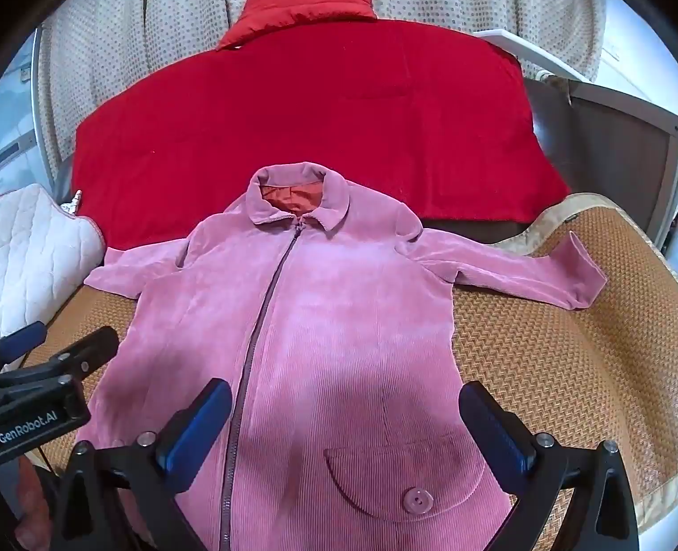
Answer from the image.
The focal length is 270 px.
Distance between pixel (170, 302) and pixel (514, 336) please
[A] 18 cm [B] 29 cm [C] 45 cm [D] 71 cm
[C] 45 cm
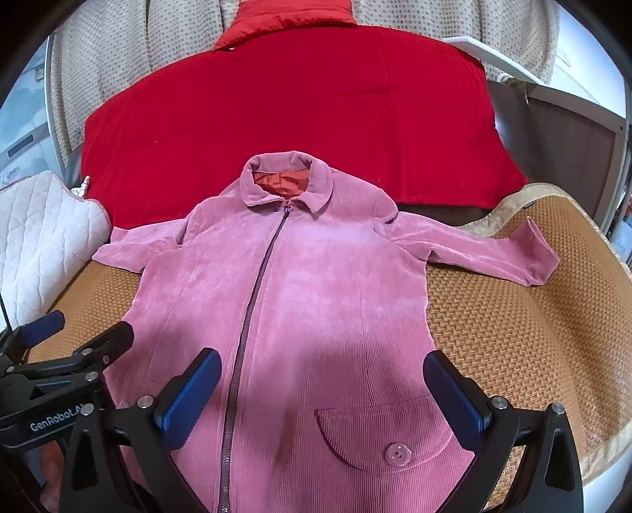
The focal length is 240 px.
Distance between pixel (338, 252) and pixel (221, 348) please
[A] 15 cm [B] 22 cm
[B] 22 cm
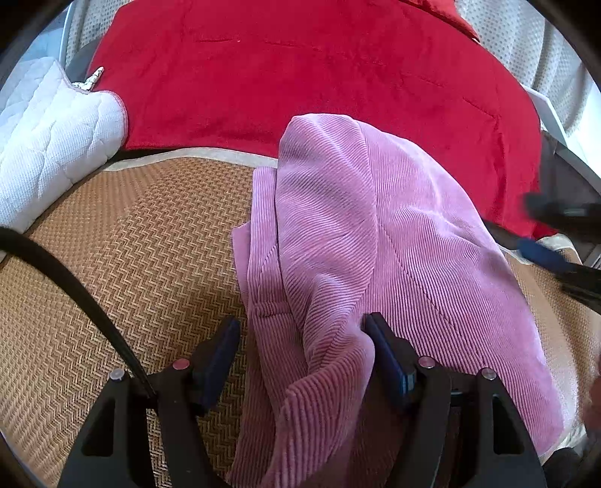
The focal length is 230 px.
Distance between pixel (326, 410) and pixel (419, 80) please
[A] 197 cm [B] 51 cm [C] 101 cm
[B] 51 cm
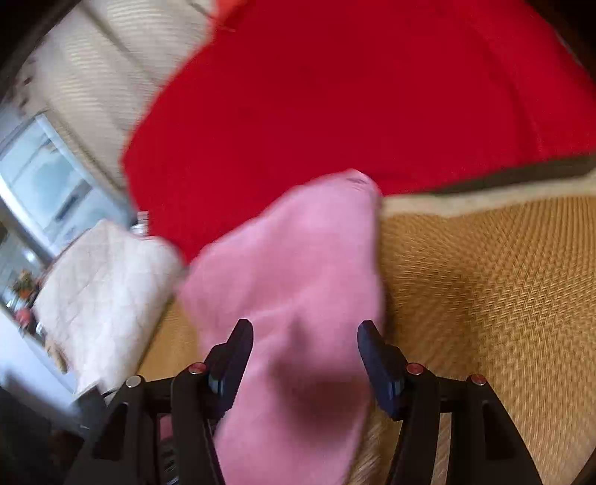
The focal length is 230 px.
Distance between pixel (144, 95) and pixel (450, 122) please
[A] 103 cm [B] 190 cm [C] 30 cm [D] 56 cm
[A] 103 cm
